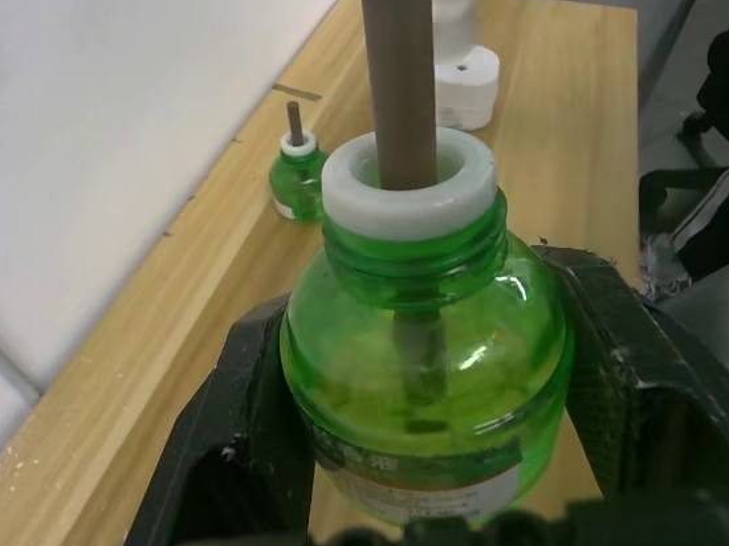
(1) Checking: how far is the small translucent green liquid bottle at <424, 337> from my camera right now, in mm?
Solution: 67 millimetres
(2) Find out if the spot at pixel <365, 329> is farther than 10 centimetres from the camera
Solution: no
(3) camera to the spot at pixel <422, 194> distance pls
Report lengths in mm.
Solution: 62 millimetres
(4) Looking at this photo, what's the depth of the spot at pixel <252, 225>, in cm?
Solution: 34.2 centimetres
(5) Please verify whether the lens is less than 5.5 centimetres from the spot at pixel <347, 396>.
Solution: no
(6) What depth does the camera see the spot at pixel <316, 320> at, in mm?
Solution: 73 millimetres
